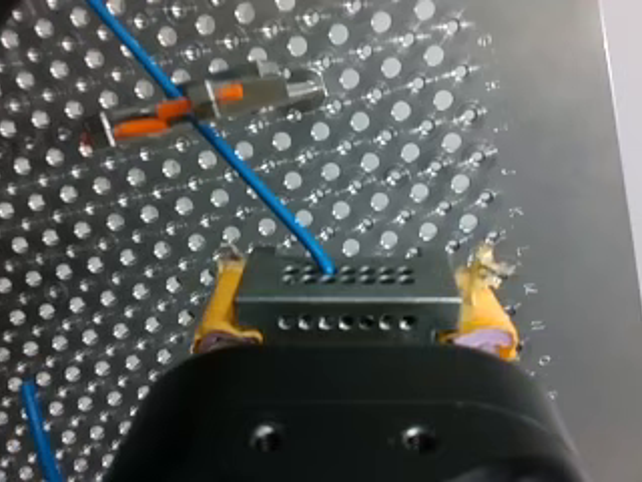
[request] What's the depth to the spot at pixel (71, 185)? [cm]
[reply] Maybe 32.8 cm.
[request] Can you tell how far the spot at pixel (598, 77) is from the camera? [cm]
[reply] 26.8 cm, roughly.
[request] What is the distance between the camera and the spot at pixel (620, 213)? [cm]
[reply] About 28.3 cm.
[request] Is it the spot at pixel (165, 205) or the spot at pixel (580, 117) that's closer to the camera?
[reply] The spot at pixel (580, 117).
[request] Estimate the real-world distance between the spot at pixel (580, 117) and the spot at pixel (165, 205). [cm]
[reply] approx 21.1 cm
